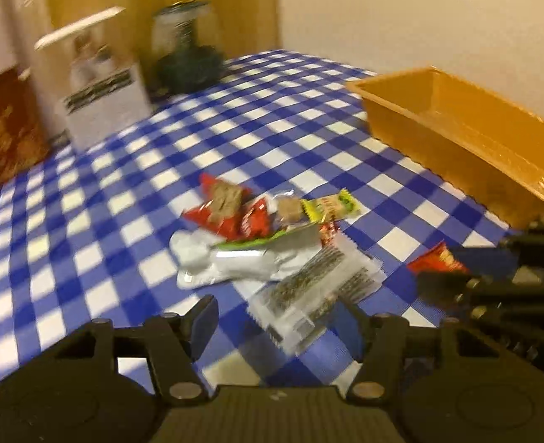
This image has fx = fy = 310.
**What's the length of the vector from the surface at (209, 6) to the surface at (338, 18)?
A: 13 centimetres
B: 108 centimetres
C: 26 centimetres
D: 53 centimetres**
C

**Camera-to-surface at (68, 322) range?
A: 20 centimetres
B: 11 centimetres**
A

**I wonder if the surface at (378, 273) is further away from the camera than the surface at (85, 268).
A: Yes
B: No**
B

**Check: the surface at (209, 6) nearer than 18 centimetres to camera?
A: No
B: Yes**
A

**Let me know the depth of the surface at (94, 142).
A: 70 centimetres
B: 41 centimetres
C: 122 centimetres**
B

